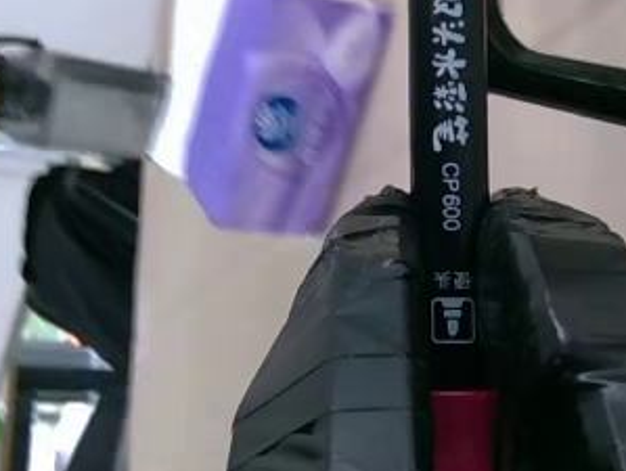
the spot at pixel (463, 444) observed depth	8.6 centimeters.
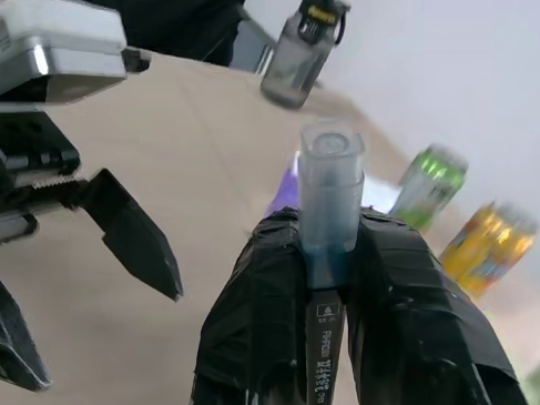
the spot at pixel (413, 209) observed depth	46.8 centimeters.
